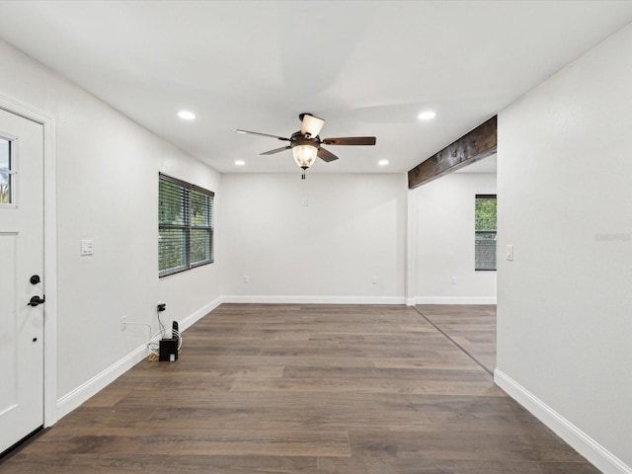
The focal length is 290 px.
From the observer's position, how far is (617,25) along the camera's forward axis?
1504 mm

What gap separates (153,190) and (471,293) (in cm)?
541

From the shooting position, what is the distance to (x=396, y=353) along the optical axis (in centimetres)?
321

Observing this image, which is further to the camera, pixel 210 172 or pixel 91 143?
pixel 210 172

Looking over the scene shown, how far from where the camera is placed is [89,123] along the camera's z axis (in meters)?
2.30

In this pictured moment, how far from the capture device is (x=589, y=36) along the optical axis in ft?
5.20

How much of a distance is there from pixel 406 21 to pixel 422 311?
4.38 meters

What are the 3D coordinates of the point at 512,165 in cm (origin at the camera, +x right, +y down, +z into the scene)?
(162, -59, 240)

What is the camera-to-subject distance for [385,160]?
4.40 metres

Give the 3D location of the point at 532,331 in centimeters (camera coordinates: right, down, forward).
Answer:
(162, 70, 216)

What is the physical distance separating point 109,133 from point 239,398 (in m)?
2.50

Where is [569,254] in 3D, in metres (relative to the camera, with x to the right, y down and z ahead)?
(1.62, 0.11, 1.85)

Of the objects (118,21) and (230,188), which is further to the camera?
(230,188)

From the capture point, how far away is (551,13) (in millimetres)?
1421

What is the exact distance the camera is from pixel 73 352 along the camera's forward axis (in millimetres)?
2160

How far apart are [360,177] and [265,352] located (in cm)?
350

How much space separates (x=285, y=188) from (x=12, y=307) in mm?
4095

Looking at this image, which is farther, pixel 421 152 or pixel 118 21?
pixel 421 152

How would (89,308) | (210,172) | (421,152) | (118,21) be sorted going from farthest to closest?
(210,172)
(421,152)
(89,308)
(118,21)

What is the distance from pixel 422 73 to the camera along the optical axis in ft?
6.46

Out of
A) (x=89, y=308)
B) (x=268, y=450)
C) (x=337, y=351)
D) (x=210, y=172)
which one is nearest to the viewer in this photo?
(x=268, y=450)

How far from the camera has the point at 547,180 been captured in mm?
2031

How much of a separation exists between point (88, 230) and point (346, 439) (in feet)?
8.08
